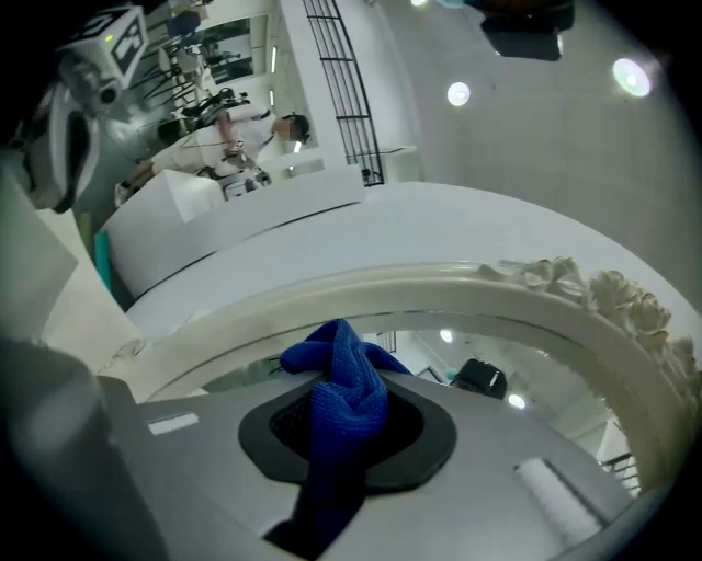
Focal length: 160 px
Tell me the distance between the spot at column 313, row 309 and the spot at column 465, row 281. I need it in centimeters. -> Roughly 15.1 cm
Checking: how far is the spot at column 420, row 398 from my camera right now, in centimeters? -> Roughly 6.3 cm
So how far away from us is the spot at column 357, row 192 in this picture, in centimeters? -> Roughly 101.4 cm
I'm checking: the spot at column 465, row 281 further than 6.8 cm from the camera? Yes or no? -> Yes
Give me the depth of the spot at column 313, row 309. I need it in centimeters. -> Roughly 16.8 cm
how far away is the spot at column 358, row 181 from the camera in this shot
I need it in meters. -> Roughly 0.989 m
